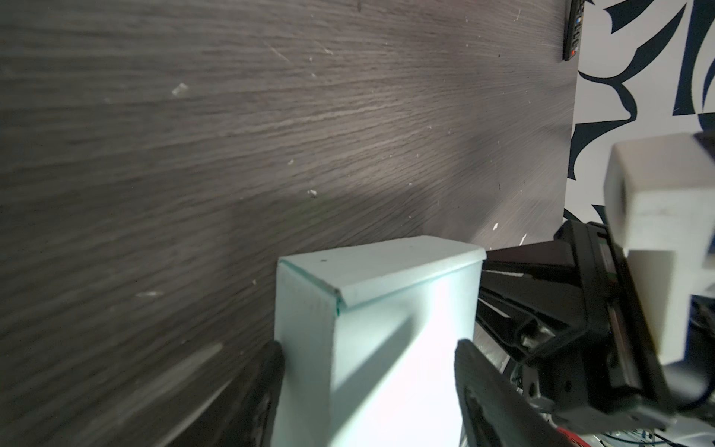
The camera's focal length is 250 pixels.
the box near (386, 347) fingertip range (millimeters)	14
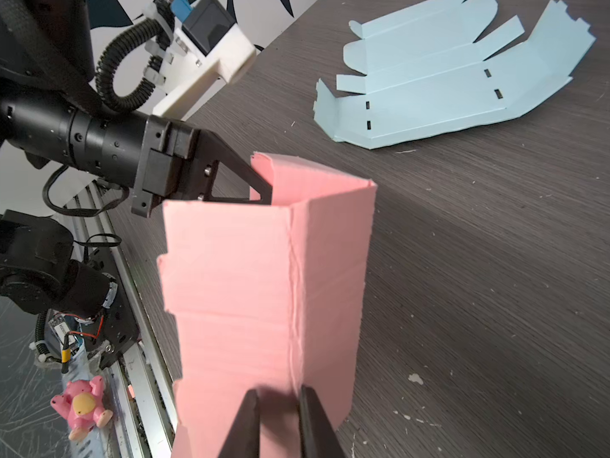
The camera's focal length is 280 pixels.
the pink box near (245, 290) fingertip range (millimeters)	38
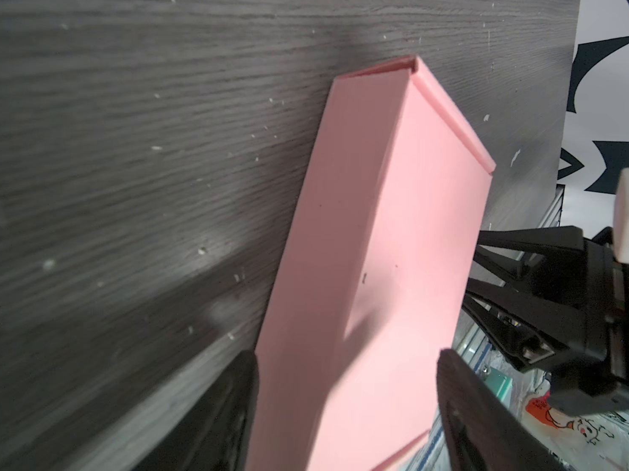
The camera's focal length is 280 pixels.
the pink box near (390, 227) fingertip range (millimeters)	47
